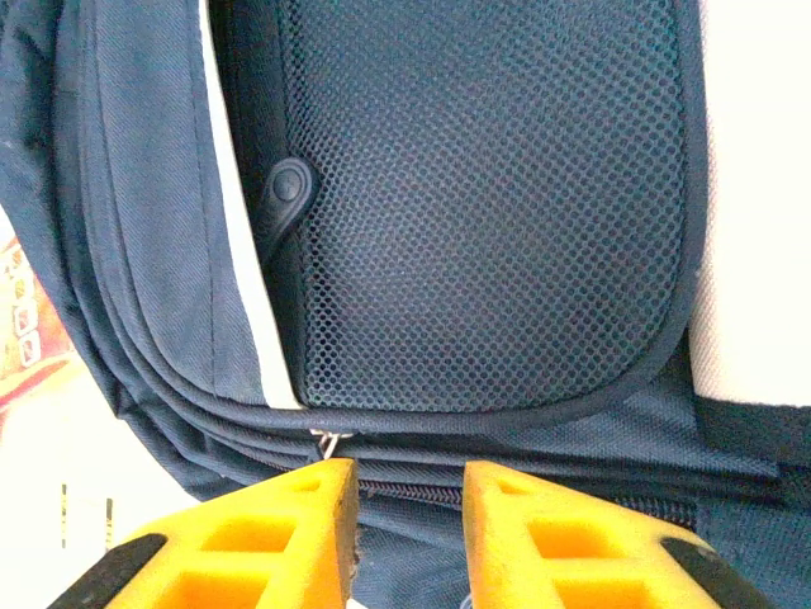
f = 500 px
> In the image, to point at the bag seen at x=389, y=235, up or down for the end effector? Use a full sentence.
Pointing the TCP at the bag means moving it in the image up.
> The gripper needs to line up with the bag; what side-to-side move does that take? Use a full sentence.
The lateral shift required before the jaws line up with the bag is 5 millimeters left.
